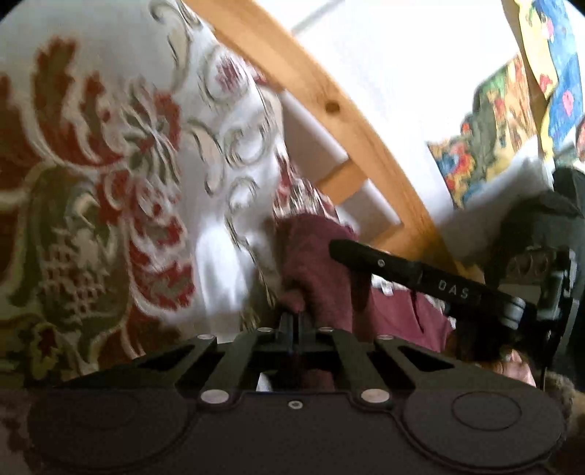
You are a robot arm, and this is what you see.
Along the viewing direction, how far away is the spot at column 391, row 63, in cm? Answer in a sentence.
The camera sees the spot at column 391, row 63 at a depth of 34.2cm.
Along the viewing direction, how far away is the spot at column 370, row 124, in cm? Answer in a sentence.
The camera sees the spot at column 370, row 124 at a depth of 34.3cm.
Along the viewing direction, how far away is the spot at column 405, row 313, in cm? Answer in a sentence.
The camera sees the spot at column 405, row 313 at a depth of 40.3cm.
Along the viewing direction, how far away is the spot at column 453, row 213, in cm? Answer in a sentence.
The camera sees the spot at column 453, row 213 at a depth of 59.9cm.
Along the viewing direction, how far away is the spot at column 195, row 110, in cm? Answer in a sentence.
The camera sees the spot at column 195, row 110 at a depth of 16.7cm.
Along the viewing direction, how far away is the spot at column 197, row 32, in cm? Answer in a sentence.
The camera sees the spot at column 197, row 32 at a depth of 15.2cm.
